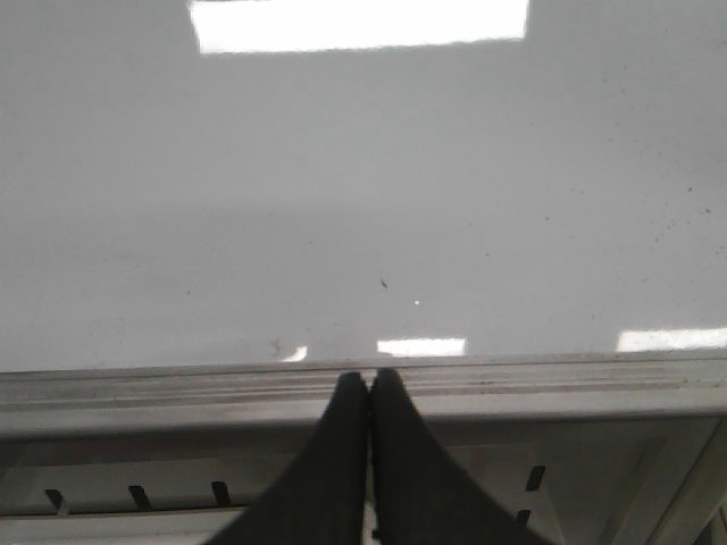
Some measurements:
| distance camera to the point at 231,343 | 0.182 meters |
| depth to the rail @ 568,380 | 0.174 meters |
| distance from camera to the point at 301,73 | 0.195 meters |
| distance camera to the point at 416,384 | 0.173 meters |
